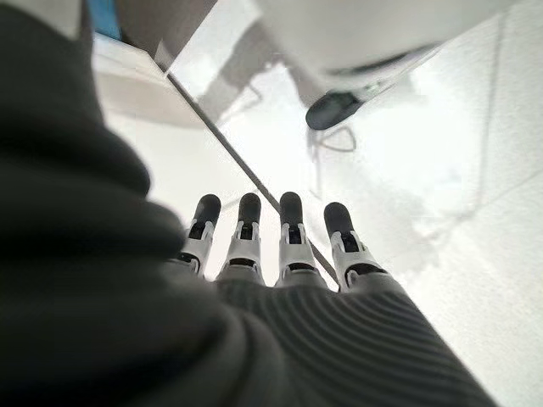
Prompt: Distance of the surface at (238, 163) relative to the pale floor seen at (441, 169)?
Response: 395 millimeters.

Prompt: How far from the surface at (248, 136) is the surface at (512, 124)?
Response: 476 millimeters.

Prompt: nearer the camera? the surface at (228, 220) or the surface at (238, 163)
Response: The surface at (228, 220).

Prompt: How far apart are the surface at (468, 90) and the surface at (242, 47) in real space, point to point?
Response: 434 millimeters.

